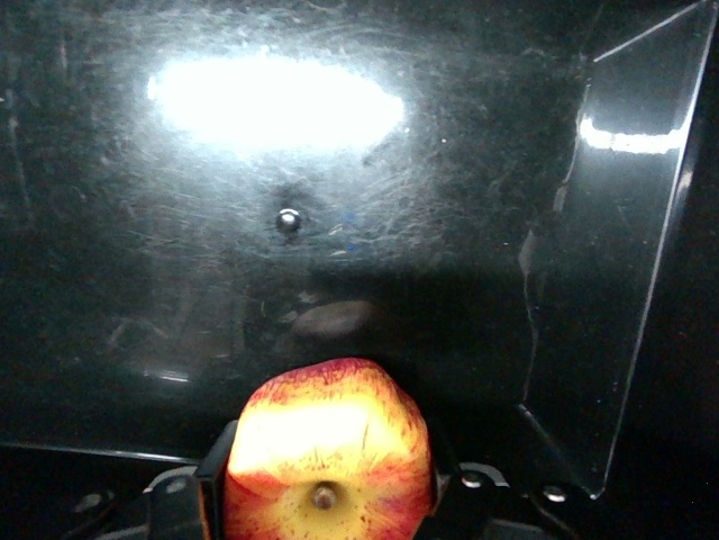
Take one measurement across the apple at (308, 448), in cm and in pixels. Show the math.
Real size: about 5.7 cm
Endpoints: (231, 448), (430, 448)
Size in pixels = 430 - 231 = 199 px
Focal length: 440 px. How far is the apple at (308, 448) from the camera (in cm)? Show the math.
Distance from the camera = focal length * real size / size in pixels = 440 * 5.7 / 199 = 12.6 cm
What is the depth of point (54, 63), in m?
0.154
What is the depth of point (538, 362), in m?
0.178
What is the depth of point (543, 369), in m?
0.178
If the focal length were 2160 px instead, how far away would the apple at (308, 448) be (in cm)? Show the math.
Distance from the camera = focal length * real size / size in pixels = 2160 * 5.7 / 199 = 61.9 cm
